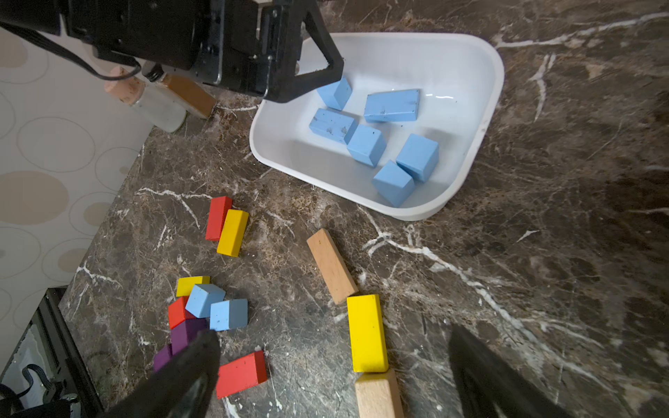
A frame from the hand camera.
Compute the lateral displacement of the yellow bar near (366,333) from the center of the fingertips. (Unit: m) Close to 0.030 metres to the right.
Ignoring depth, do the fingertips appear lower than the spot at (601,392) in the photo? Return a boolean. False.
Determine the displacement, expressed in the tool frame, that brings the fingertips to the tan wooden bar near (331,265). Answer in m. You'd move 0.003 metres to the left, 0.077 metres down and 0.136 metres forward.
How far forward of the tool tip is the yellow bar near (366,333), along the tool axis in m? 0.084 metres forward.
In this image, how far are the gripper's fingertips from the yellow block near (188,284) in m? That's about 0.319 metres.
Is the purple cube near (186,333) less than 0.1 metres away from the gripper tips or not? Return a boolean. false
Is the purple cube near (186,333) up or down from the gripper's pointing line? In gripper coordinates, pointing straight at the purple cube near (186,333) requires the gripper to move down.
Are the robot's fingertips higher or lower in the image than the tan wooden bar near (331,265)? In the image, the robot's fingertips appear lower than the tan wooden bar near (331,265).
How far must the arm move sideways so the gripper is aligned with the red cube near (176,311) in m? About 0.207 metres to the left.
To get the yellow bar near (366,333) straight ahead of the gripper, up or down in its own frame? In gripper coordinates, pointing straight at the yellow bar near (366,333) requires the gripper to move down.
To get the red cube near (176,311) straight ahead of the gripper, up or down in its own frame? In the gripper's own frame, pointing straight at the red cube near (176,311) requires the gripper to move down.
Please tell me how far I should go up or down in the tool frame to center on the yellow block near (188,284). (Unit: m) The gripper's vertical error to the yellow block near (188,284), expressed in its own frame, is 0.152 metres down.
